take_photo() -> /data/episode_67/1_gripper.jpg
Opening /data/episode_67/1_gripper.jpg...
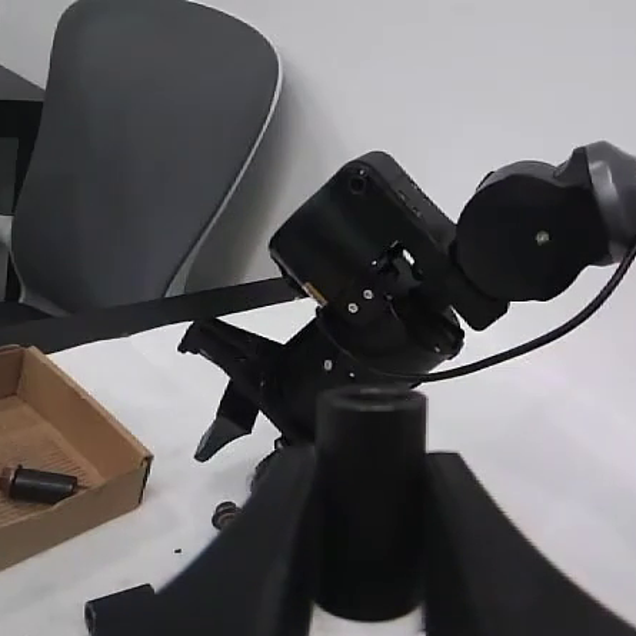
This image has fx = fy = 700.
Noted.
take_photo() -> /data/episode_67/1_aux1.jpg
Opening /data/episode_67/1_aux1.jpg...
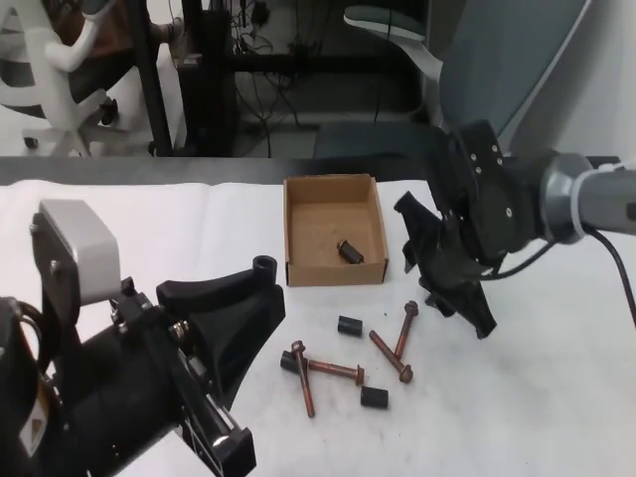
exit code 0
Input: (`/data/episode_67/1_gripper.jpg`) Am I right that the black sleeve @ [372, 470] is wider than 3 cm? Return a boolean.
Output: False
